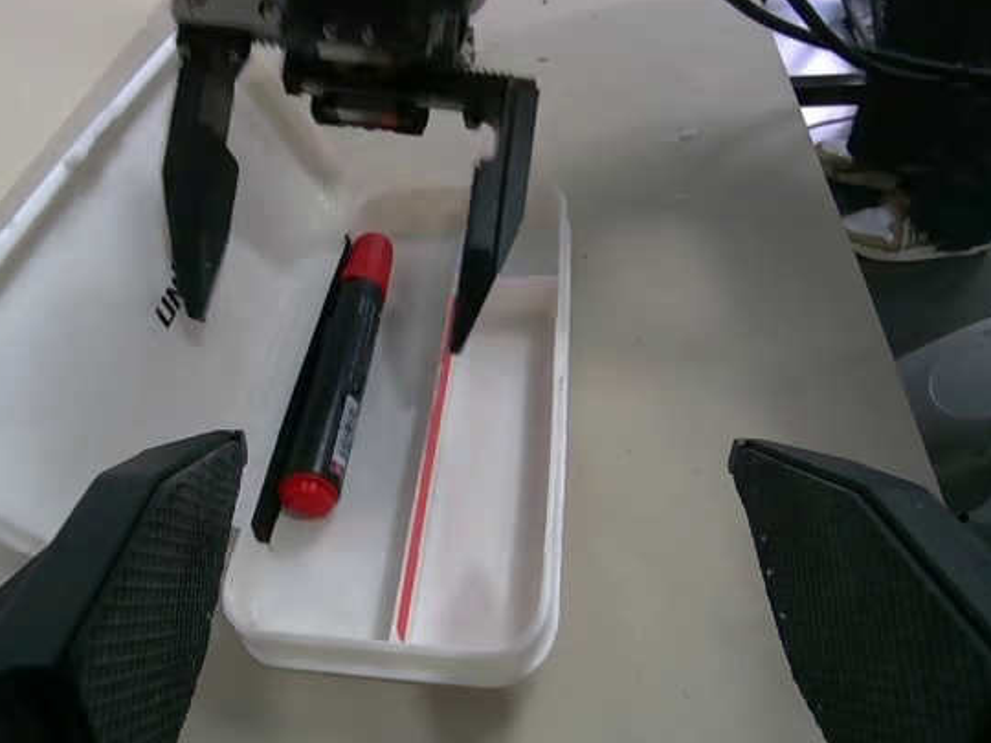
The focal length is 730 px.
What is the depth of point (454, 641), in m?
0.19
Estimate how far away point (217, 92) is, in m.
0.21
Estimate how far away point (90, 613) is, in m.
0.06
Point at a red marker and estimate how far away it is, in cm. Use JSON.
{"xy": [333, 380], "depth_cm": 23.0}
